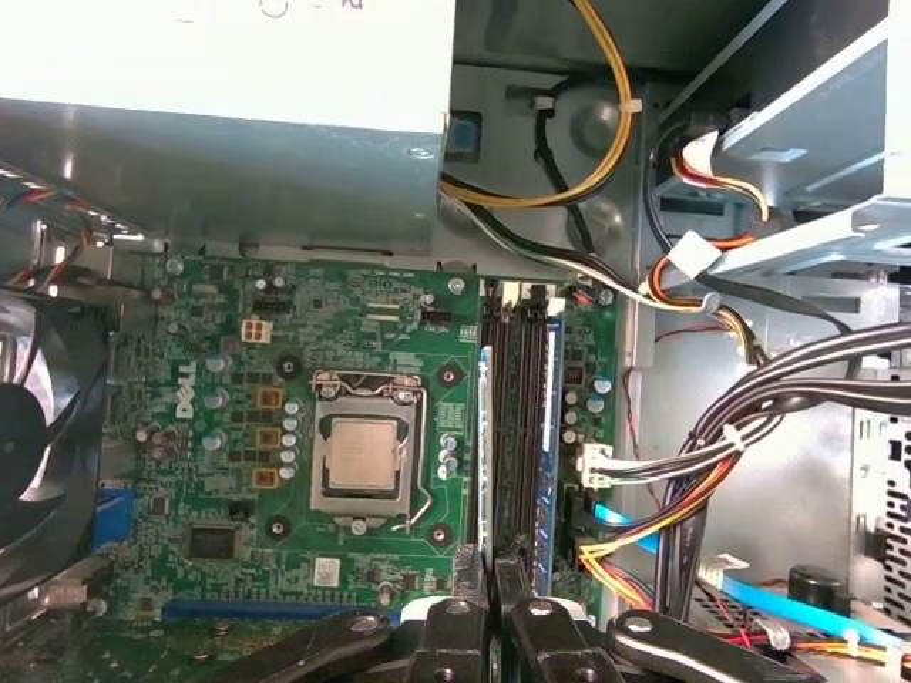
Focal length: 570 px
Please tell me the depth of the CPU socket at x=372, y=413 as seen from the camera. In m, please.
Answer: 0.263 m.
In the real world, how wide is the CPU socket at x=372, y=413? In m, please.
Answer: 0.050 m.
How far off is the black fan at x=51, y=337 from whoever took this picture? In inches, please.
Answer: 7.5 in.
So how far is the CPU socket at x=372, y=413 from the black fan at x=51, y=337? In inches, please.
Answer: 5.0 in.
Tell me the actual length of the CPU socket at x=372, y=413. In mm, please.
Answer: 71 mm.
